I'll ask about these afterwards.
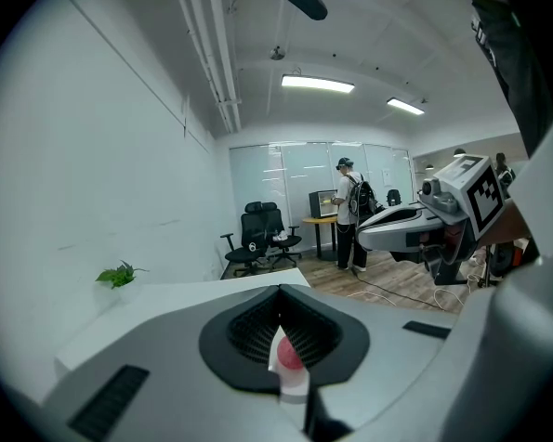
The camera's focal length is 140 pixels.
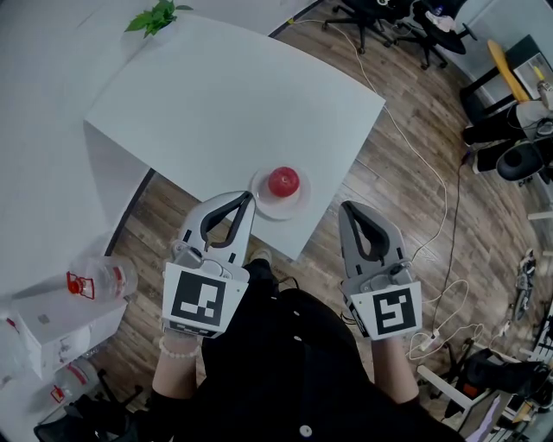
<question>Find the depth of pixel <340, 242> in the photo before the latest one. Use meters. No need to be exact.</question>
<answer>The range from the camera to pixel <340, 242> in the photo before the latest one is 1.9 m.</answer>
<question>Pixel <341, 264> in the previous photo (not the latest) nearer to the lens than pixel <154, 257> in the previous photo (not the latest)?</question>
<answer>no</answer>
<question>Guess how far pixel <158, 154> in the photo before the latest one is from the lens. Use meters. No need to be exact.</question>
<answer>Pixel <158, 154> in the photo before the latest one lies at roughly 0.9 m from the camera.</answer>
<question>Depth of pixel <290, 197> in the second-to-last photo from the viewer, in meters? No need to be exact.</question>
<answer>Pixel <290, 197> in the second-to-last photo is at a depth of 2.9 m.</answer>
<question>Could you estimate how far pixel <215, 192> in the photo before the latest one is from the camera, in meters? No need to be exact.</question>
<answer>The distance from the camera to pixel <215, 192> in the photo before the latest one is 2.4 m.</answer>
